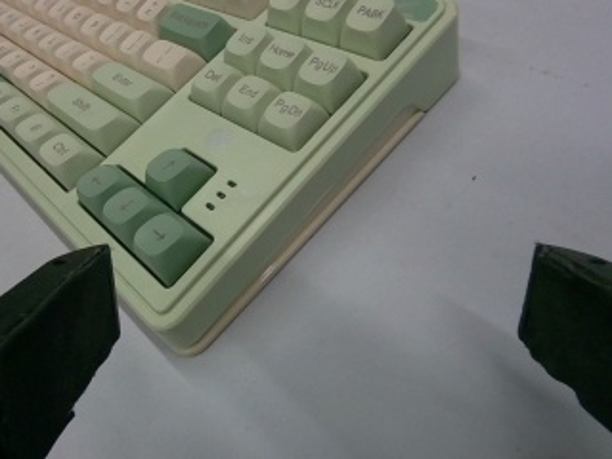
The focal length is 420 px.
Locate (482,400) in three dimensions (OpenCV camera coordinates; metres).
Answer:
(0.044, 0.043, 0.107)

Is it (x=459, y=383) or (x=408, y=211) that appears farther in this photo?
(x=408, y=211)

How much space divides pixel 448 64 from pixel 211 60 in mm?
92

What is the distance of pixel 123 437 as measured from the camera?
11.5 cm

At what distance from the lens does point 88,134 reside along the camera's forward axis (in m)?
0.15

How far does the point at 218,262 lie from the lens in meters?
0.12

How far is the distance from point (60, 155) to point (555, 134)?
0.579ft

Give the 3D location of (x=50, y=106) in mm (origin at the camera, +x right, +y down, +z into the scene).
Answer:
(-109, -53, 169)

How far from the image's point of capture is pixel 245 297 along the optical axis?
0.422 feet

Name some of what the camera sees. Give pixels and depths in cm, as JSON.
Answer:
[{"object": "arrow keys", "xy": [142, 205], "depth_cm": 12.3}]

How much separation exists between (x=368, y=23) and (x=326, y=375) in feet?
0.37

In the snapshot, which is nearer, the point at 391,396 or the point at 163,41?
the point at 391,396

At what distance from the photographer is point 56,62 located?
0.19m

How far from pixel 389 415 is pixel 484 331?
35 mm

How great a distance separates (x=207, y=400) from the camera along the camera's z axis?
117 mm

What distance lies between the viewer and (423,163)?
15.2 cm

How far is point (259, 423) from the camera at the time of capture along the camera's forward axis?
0.366 feet

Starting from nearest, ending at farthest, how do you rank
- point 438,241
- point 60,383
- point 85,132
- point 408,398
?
point 60,383, point 408,398, point 438,241, point 85,132
